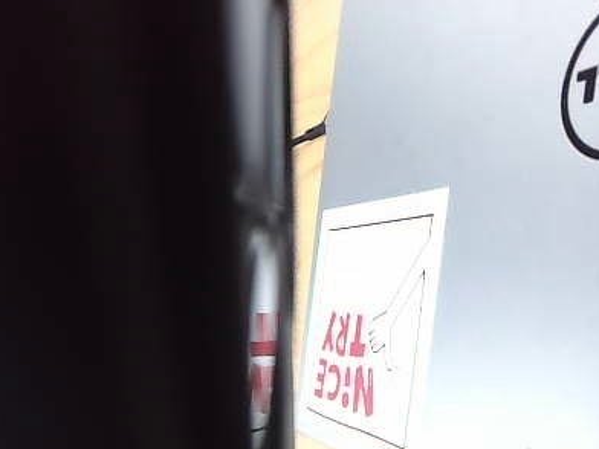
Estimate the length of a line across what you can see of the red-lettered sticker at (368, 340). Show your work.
Real size ≈ 8.4 cm
Edge pixels: (358, 429), (386, 198)
Size in the image = √((386 − 358)² + (429 − 198)²) = 233 px
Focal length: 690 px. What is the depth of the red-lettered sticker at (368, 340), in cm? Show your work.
Depth = focal length × real size / size in the image = 690 × 8.4 / 233 = 24.9 cm
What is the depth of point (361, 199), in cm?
26.8
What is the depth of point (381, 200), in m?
0.254
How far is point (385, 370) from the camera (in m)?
0.238
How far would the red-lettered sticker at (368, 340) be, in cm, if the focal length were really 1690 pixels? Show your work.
Depth = focal length × real size / size in the image = 1690 × 8.4 / 233 = 60.9 cm
